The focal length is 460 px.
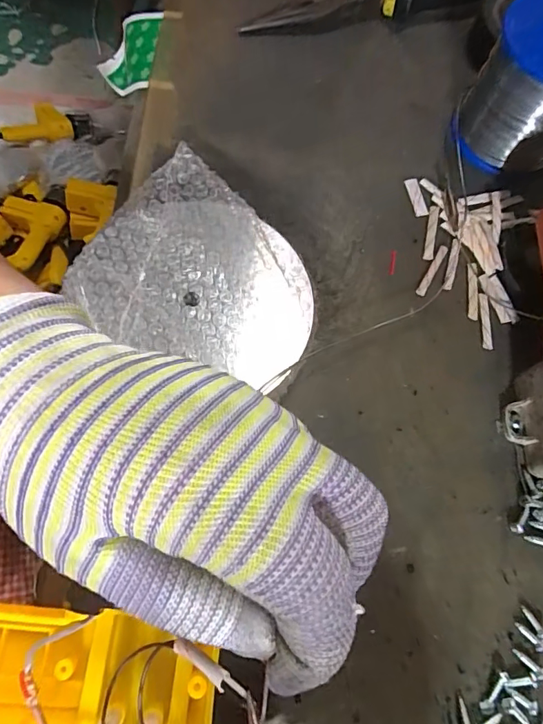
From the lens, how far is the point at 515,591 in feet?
0.701

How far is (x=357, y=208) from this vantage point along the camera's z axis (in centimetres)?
26.8

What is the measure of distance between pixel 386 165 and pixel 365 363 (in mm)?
127

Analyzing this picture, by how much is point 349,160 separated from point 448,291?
9.9cm

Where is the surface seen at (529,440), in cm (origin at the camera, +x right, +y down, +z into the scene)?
(12.4, 3.8, 22.5)

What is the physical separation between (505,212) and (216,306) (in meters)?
0.177

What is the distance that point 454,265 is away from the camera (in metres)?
0.260

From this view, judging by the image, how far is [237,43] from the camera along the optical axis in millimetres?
294

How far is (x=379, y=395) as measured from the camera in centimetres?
23.7

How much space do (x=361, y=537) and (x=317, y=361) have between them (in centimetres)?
12.2

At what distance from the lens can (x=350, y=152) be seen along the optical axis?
0.920 feet

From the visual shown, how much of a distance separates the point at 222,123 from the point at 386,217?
0.371 ft

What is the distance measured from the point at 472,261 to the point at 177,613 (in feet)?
0.756

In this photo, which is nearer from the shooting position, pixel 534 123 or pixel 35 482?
pixel 35 482

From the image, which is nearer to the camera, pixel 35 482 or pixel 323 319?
pixel 35 482

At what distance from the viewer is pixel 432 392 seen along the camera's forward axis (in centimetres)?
24.0

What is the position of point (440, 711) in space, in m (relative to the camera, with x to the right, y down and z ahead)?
(0.072, 0.149, 0.198)

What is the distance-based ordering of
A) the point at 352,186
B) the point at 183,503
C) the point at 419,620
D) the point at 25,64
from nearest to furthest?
the point at 183,503 → the point at 419,620 → the point at 352,186 → the point at 25,64

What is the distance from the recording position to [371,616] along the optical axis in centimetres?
20.5

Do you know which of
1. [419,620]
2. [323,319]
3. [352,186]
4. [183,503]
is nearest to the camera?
[183,503]

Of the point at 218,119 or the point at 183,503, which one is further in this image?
the point at 218,119

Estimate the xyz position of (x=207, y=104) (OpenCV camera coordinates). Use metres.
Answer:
(-0.038, -0.153, 0.277)

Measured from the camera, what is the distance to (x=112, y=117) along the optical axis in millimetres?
1131
